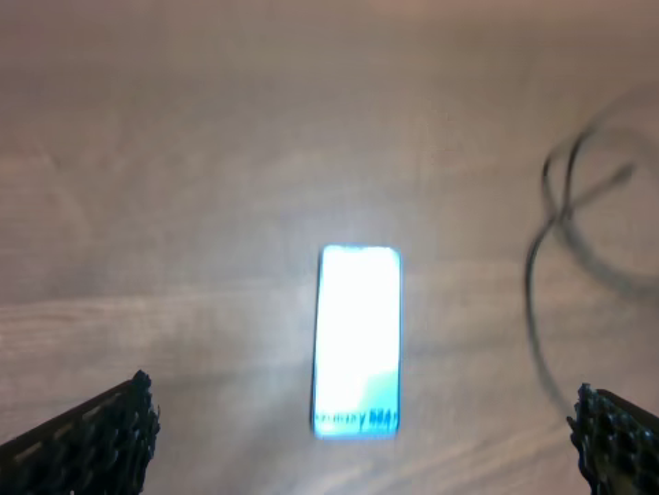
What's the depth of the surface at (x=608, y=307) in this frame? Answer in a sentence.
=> The camera is 17.7 inches from the surface at (x=608, y=307).
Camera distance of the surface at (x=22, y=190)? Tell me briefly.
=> 15.1 inches from the camera.
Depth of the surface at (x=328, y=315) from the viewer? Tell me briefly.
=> About 15.5 inches.
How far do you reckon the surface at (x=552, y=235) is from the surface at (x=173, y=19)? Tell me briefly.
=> 17.4 inches or so.
